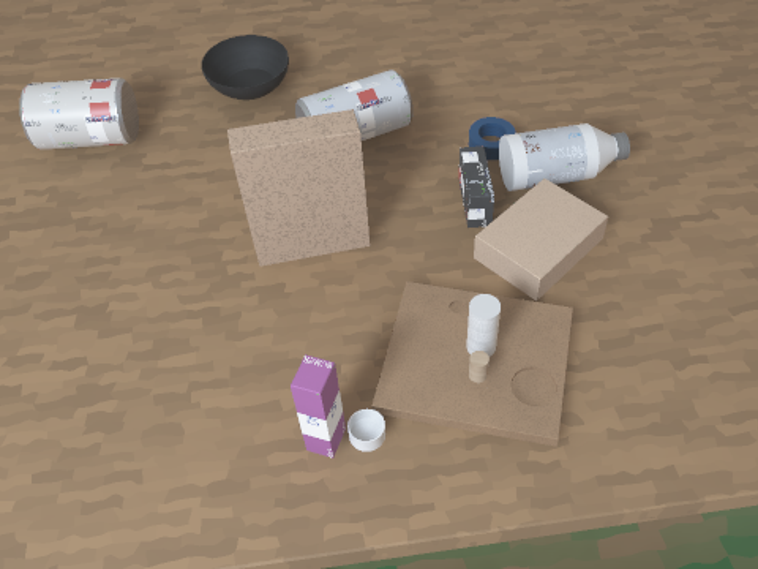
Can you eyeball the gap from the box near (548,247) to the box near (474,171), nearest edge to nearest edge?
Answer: 1.5cm
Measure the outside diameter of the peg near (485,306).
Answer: 2.7cm
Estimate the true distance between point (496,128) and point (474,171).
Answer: 11.8cm
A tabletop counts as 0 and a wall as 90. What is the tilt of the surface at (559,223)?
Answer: 0°
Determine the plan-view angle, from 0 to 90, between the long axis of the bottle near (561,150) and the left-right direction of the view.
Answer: 10°
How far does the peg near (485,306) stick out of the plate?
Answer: 6.2cm
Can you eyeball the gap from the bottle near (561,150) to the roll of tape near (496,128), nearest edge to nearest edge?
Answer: 1.0cm
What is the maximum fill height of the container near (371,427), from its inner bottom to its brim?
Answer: 1.4cm
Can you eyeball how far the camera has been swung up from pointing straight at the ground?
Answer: 39°
